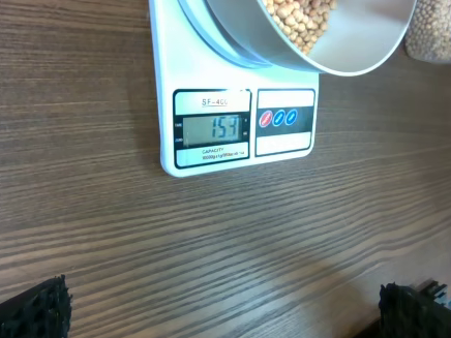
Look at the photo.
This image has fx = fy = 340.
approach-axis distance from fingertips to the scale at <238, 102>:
18 centimetres
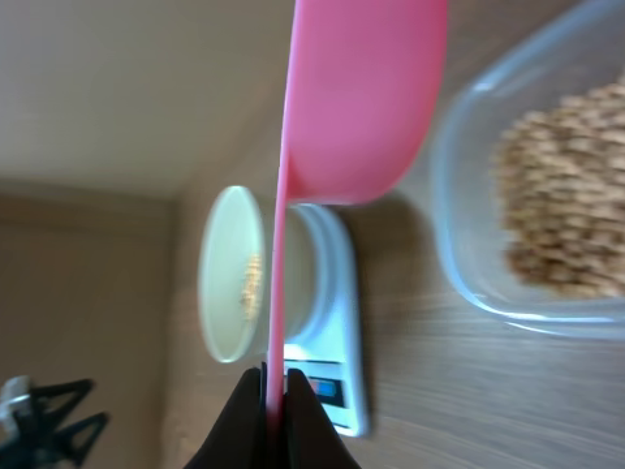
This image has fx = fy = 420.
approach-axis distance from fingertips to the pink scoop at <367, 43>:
3 centimetres
